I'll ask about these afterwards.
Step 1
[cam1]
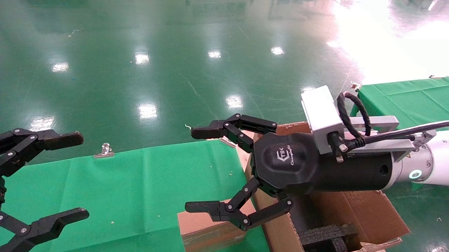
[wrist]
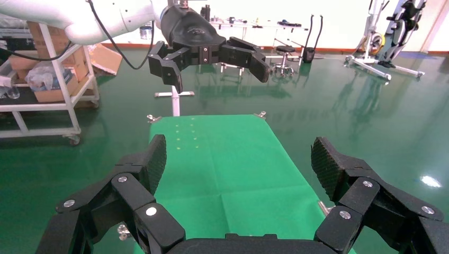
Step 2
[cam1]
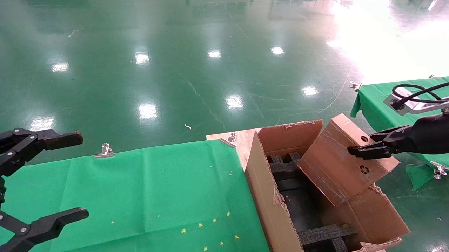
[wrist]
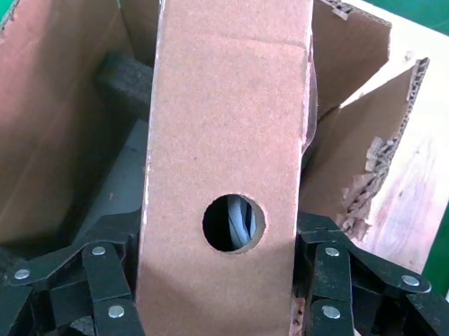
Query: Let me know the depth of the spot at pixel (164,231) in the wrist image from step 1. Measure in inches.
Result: 2.9
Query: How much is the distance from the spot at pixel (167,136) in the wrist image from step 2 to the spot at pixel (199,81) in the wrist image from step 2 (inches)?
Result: 0.8
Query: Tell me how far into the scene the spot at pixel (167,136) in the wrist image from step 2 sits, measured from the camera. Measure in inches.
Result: 4.8
